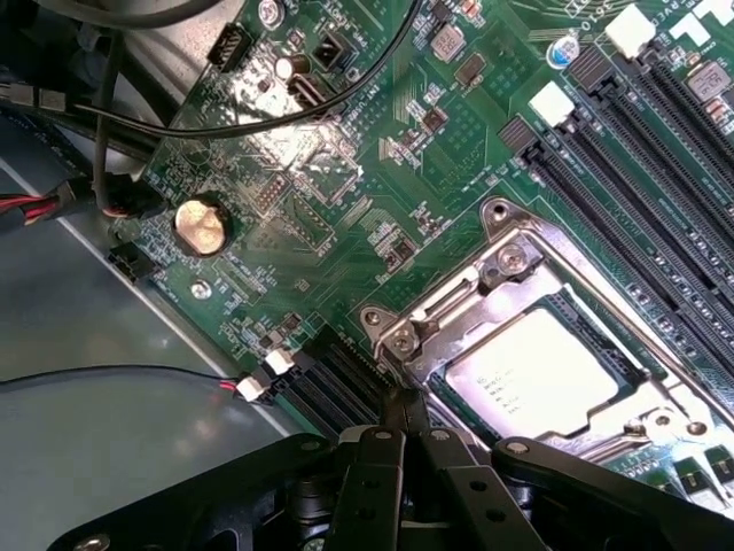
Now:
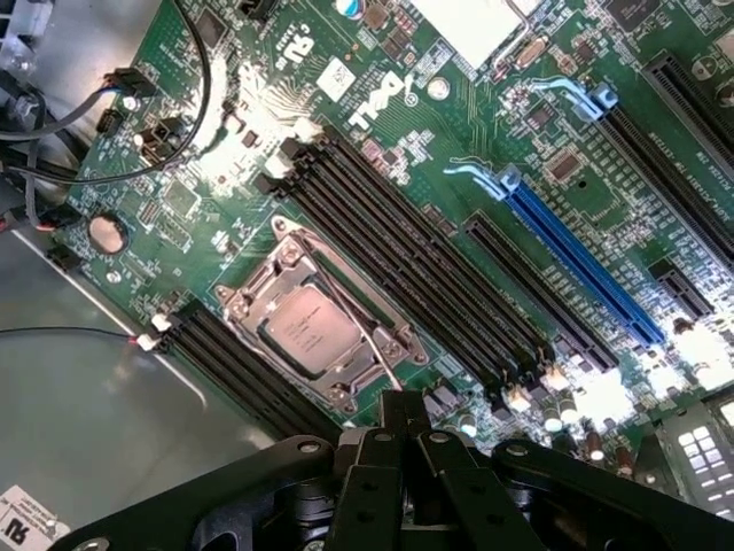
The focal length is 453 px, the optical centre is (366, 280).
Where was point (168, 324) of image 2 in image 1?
[289, 364]
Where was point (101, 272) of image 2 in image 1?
[182, 283]
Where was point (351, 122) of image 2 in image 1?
[674, 32]
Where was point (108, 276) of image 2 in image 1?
[193, 288]
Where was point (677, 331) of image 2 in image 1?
out of view
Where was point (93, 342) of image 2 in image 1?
[172, 388]
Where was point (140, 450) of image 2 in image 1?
out of view
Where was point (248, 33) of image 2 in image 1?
out of view
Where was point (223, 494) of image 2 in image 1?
on the gripper
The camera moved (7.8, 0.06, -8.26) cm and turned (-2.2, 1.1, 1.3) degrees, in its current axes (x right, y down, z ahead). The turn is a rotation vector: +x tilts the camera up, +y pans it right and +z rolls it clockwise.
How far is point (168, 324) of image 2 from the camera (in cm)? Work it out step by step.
In image 1: (289, 364)
Lens distortion: small
Corrected for the turn = (289, 364) rotated by (2.2, -1.1, -1.3) degrees = (282, 348)
Parallax in x = 282 - 168 = 114 px
Pixels from centre = 282 - 366 = -84 px
Depth = (focal length · move right - pixels from centre · move ahead) / parallax = (453 · 7.8 - (-84) · (-8.26)) / 114 = (3533.4 - 693.84) / 114 = 2839.56 / 114 = 24.9 cm
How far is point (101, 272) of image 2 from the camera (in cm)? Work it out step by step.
In image 1: (182, 283)
Lens distortion: small
Corrected for the turn = (182, 283) rotated by (2.2, -1.1, -1.3) degrees = (172, 270)
Parallax in x = 172 - 101 = 71 px
Pixels from centre = 172 - 366 = -194 px
Depth = (focal length · move right - pixels from centre · move ahead) / parallax = (453 · 7.8 - (-194) · (-8.26)) / 71 = (3533.4 - 1602.44) / 71 = 1930.96 / 71 = 27.2 cm
